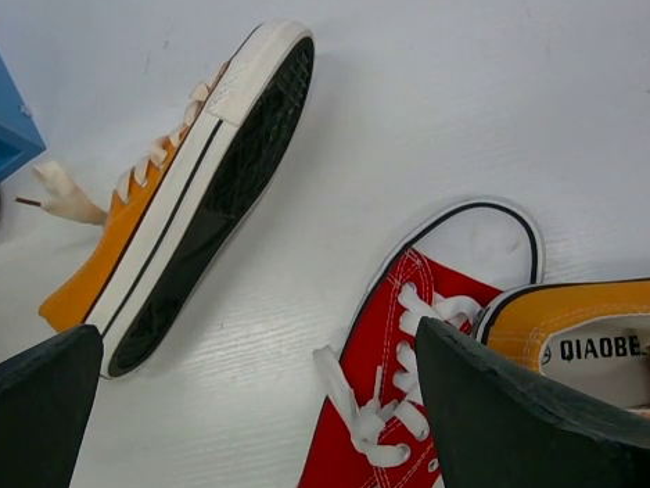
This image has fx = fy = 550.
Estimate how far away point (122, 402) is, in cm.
37.7
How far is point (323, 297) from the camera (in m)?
0.352
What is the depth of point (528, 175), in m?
0.331
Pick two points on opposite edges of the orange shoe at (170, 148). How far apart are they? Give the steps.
True size ≈ 20.6 cm
Opposite edges: (51, 323), (243, 43)
Size in pixels = sqrt((243 - 51)^2 + (323 - 43)^2) = 340 px
